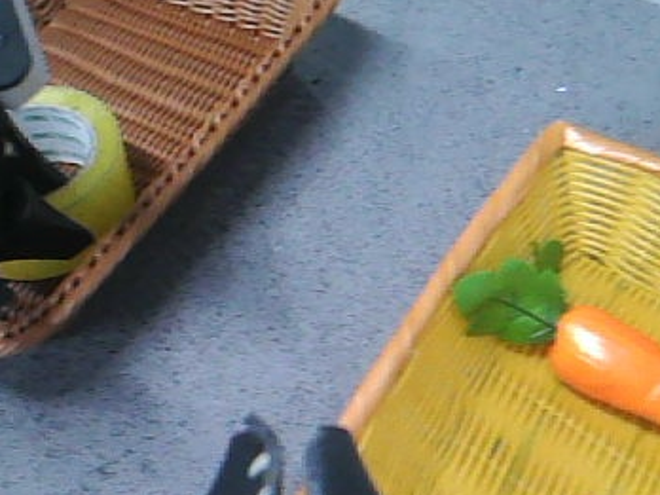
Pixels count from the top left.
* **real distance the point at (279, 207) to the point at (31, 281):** 15.4 cm
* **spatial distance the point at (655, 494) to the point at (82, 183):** 32.4 cm
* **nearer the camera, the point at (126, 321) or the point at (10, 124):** the point at (10, 124)
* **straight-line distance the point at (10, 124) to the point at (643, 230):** 33.0 cm
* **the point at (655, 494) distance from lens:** 44.5 cm
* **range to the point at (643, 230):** 50.3 cm
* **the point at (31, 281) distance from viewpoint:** 49.4 cm
